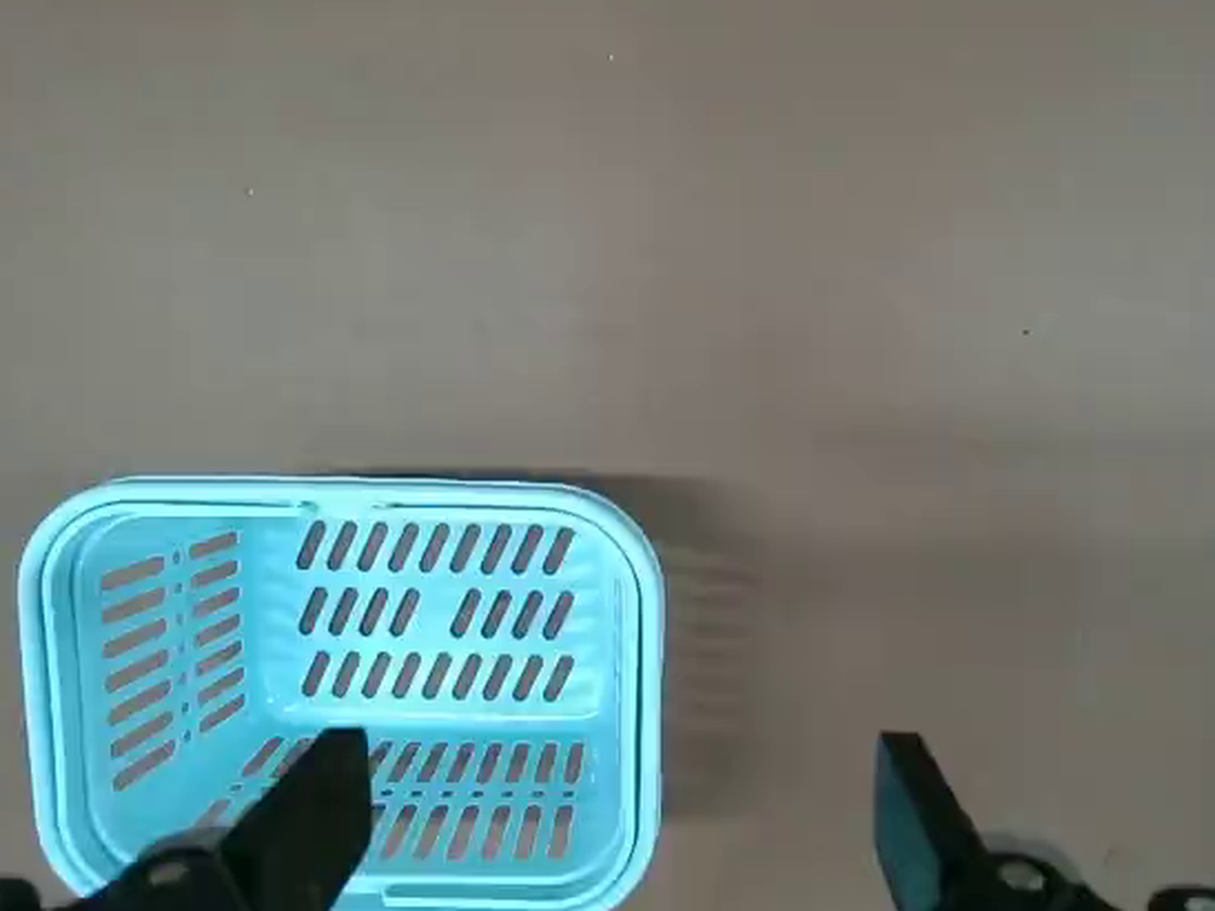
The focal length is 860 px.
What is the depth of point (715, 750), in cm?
62.4
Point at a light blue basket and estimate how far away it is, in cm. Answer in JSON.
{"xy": [213, 619], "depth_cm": 55.8}
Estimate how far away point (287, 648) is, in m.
0.614
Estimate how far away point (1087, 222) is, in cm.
58.0
